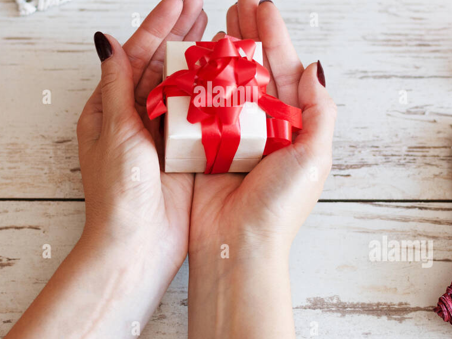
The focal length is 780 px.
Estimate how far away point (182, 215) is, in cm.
41.7
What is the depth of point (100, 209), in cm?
40.0
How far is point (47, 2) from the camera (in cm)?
46.9
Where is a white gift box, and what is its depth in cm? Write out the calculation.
Pixel: (192, 133)
Endpoints: (164, 59), (243, 172)
Size in pixels = √((243 − 164)² + (172 − 59)²) = 138 px
Real size ≈ 6.8 cm
Distance from the camera = focal length × real size ÷ size in pixels = 780 × 6.8 ÷ 138 = 38.4 cm
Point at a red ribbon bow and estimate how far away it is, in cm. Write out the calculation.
Pixel: (233, 96)
Endpoints: (179, 70), (288, 144)
Size in pixels = √((288 − 179)² + (144 − 70)²) = 132 px
Real size ≈ 6.4 cm
Distance from the camera = focal length × real size ÷ size in pixels = 780 × 6.4 ÷ 132 = 37.8 cm
